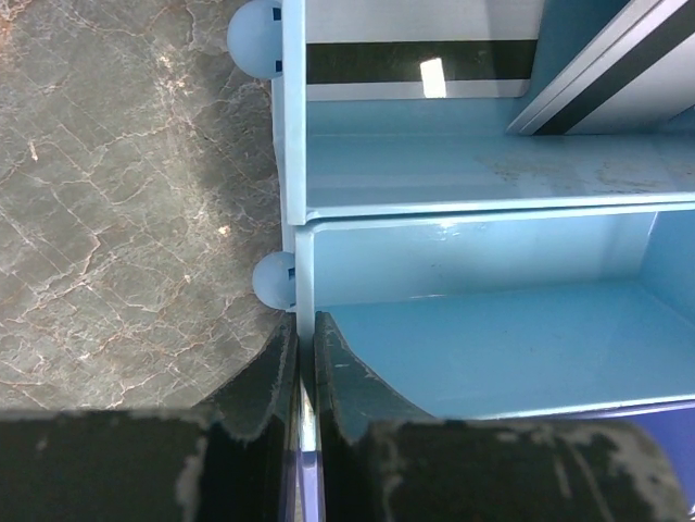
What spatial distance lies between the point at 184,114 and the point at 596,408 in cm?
17.3

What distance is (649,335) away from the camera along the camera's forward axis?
193mm

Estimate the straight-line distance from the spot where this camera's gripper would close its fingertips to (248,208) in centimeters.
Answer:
5.8

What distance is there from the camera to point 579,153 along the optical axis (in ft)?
0.513

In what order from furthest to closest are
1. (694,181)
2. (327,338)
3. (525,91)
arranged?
1. (525,91)
2. (694,181)
3. (327,338)

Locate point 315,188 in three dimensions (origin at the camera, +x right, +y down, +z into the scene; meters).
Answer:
(-0.008, -0.019, 0.120)

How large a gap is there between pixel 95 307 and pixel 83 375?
1.53 inches

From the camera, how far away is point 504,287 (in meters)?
0.213

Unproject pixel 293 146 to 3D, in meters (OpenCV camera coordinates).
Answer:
(-0.011, -0.024, 0.097)

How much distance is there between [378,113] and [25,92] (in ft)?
0.392

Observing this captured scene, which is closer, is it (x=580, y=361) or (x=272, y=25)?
(x=272, y=25)

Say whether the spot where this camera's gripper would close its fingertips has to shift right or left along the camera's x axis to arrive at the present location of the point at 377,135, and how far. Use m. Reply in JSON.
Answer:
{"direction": "right", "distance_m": 0.024}

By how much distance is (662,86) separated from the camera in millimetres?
157

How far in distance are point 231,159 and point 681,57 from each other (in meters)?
0.144

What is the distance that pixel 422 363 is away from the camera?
176 mm

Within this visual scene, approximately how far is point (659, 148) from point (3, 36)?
21.7cm

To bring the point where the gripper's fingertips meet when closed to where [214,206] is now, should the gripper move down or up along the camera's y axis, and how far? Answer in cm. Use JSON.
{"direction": "up", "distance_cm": 4.0}

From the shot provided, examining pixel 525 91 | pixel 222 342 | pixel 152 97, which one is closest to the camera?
pixel 152 97

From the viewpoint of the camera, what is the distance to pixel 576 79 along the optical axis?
0.148 metres

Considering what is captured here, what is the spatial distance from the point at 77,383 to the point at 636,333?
24.0 centimetres

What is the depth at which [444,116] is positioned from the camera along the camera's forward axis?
0.570 ft

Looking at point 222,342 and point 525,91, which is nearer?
point 525,91

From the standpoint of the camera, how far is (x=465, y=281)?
0.207m

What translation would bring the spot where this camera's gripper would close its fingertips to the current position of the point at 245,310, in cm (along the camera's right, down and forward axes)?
(-3.2, 0.3, 5.5)

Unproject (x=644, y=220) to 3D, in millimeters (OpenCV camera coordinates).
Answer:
(126, -17, 208)

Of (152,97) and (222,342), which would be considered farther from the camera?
(222,342)

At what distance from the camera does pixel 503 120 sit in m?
0.178
